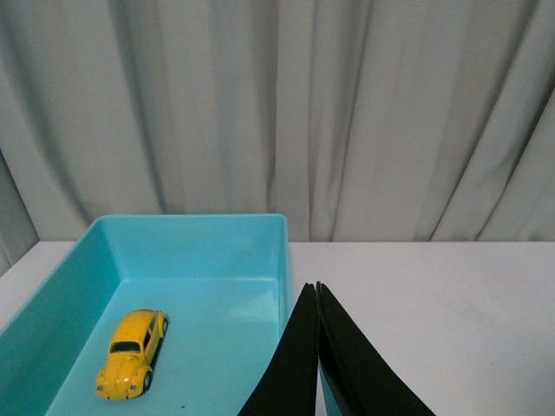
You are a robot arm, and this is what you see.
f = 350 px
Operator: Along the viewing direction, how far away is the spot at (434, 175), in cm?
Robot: roughly 50 centimetres
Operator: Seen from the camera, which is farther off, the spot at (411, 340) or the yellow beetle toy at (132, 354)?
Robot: the spot at (411, 340)
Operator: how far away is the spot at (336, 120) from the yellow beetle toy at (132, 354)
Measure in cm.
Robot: roughly 36 centimetres
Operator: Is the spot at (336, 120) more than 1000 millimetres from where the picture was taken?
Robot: no
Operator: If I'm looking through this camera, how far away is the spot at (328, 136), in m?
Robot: roughly 0.46 metres
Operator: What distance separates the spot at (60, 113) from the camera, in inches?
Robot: roughly 17 inches
